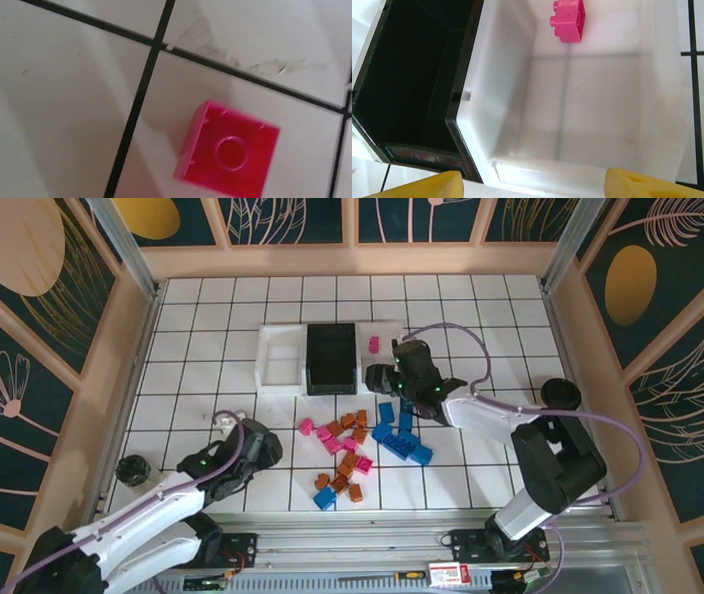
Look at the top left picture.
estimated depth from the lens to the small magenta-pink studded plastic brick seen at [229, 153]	0.127m
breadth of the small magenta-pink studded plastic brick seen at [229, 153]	0.035m
